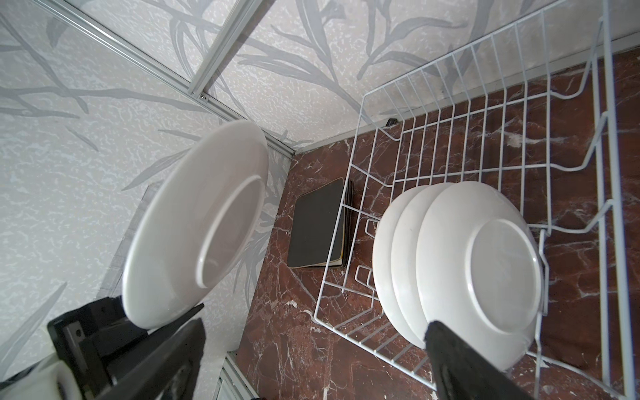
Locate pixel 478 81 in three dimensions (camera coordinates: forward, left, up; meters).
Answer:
(0.441, -0.328, 0.221)

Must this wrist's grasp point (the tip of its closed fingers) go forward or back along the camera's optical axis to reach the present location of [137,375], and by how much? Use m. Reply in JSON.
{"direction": "back", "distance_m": 0.029}

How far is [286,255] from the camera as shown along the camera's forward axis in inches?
28.26

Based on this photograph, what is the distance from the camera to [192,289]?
195 mm

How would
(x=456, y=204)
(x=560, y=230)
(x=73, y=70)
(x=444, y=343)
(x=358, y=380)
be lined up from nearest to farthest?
1. (x=444, y=343)
2. (x=456, y=204)
3. (x=560, y=230)
4. (x=358, y=380)
5. (x=73, y=70)

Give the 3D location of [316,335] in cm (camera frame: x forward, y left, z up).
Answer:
(52.7, -1.2, -29.3)

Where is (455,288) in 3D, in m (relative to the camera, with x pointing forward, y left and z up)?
(0.230, -0.147, -0.083)

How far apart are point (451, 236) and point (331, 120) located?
1.766 ft

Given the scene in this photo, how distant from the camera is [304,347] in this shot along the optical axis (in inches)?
21.34

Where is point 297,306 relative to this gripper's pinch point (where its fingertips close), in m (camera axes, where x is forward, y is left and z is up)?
(0.513, 0.038, -0.215)

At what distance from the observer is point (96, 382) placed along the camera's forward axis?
7.18 inches

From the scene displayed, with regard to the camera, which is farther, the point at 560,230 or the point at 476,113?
the point at 476,113

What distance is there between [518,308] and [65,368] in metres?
0.43

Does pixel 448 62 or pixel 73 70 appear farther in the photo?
pixel 73 70

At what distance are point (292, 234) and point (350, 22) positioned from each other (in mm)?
486

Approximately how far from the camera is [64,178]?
21.55 inches

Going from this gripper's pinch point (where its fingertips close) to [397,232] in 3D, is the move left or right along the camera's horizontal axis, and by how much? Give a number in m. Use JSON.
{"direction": "right", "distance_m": 0.101}

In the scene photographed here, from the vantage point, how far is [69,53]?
556 millimetres

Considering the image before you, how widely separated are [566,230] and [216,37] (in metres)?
0.67

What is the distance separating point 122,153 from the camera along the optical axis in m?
0.62

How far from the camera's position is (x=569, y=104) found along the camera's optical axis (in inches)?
12.93

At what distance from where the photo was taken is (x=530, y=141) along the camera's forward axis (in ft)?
1.14

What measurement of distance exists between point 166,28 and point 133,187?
39.5cm

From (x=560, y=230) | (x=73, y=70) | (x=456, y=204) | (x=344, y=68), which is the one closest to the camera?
(x=456, y=204)

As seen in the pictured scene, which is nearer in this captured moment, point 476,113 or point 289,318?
point 476,113

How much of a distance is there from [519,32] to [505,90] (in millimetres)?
80

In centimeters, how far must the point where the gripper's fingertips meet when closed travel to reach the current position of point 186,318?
18.5
